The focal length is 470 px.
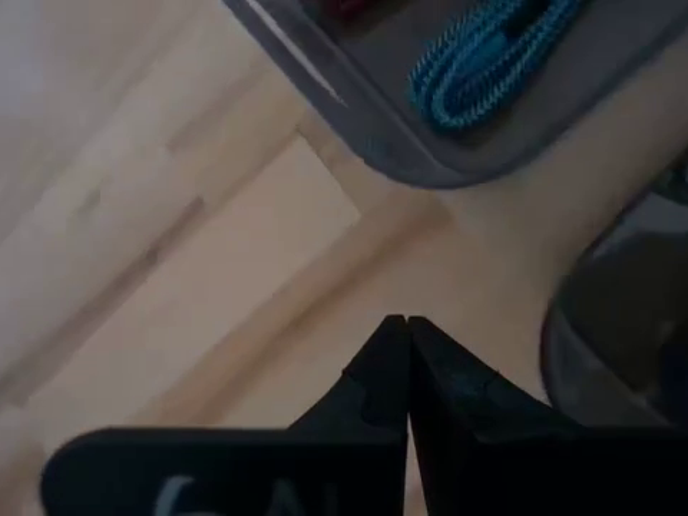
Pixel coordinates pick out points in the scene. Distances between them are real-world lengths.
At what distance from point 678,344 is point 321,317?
12.6cm

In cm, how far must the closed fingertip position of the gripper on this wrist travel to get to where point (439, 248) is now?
7.0

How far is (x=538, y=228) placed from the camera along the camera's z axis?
159 mm

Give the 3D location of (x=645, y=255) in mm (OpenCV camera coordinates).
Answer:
(99, -1, 146)

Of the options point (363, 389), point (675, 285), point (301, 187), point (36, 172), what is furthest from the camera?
point (36, 172)

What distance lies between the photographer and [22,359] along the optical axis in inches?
9.67

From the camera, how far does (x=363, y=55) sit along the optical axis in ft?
0.556

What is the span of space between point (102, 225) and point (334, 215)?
0.386ft

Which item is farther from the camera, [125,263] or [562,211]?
[125,263]

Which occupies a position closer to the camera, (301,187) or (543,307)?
(543,307)

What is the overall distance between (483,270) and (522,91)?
2.49 inches

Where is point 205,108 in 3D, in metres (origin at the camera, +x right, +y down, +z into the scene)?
(-0.059, -0.065, 0.203)

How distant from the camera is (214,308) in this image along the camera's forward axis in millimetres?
205

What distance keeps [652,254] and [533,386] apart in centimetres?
6.0

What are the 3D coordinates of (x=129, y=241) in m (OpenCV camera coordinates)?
(-0.099, -0.008, 0.219)

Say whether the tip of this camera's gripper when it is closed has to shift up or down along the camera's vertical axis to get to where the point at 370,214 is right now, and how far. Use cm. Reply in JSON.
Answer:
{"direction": "up", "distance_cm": 3.7}

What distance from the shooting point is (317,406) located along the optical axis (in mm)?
66

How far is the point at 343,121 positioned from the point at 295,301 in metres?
0.074

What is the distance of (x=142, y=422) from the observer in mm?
221

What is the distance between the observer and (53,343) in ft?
0.781

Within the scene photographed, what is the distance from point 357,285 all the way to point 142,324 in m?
0.107

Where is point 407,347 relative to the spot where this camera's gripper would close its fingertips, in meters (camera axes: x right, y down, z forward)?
(-0.004, -0.003, -0.023)

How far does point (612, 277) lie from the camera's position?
0.150 meters

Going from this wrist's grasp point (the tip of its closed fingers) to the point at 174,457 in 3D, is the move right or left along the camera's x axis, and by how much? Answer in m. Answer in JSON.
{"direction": "left", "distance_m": 0.028}

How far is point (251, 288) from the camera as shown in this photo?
0.652ft

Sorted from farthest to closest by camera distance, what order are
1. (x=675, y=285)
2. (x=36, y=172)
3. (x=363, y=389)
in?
(x=36, y=172)
(x=675, y=285)
(x=363, y=389)
